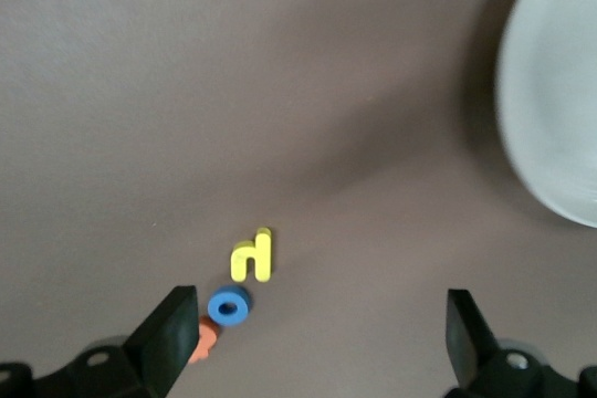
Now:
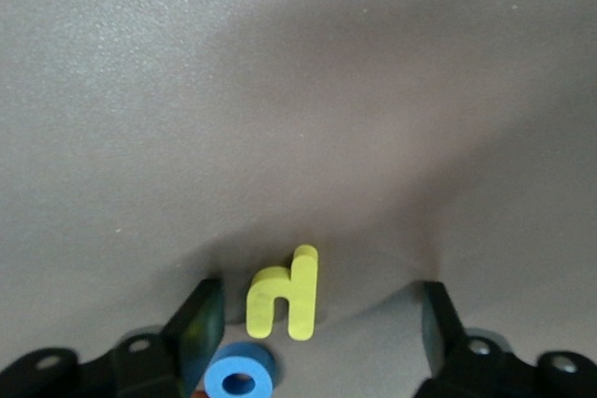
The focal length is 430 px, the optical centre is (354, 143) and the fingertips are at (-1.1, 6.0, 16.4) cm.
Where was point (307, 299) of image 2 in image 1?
[266, 258]
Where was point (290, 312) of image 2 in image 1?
[256, 266]
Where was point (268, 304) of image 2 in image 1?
[243, 261]
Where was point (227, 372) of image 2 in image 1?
[220, 302]
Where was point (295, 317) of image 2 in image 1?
[259, 269]
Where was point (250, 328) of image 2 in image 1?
[233, 275]
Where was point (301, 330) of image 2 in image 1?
[263, 276]
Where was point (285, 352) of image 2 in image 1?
[254, 289]
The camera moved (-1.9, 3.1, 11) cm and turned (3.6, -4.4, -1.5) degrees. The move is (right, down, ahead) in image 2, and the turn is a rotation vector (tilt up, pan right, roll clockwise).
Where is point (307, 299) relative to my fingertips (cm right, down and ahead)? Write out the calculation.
In image 1: (266, 258)
Lens distortion: small, but the point shifts too little to triangulate reliably
Estimated depth ≈ 14.3 cm
Right of the camera = (x − centre x) × depth / focal length = (307 − 354) × 14.3 / 430 = -1.6 cm
Down from the camera = (y − centre y) × depth / focal length = (299 − 143) × 14.3 / 430 = 5.2 cm
From the fingertips = (right, down, depth) − fingertips = (-1.6, 5.2, 14.3) − (-1.1, 6.0, 16.4) = (-0.5, -0.8, -2.1) cm
Would the fingertips close on that exact spot? yes
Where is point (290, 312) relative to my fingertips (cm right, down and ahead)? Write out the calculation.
In image 1: (256, 266)
Lens distortion: small, but the point shifts too little to triangulate reliably
Estimated depth ≈ 14.5 cm
Right of the camera = (x − centre x) × depth / focal length = (290 − 354) × 14.5 / 430 = -2.2 cm
Down from the camera = (y − centre y) × depth / focal length = (312 − 143) × 14.5 / 430 = 5.7 cm
From the fingertips = (right, down, depth) − fingertips = (-2.2, 5.7, 14.5) − (-1.1, 6.0, 16.4) = (-1.1, -0.3, -1.9) cm
Would the fingertips close on that exact spot? yes
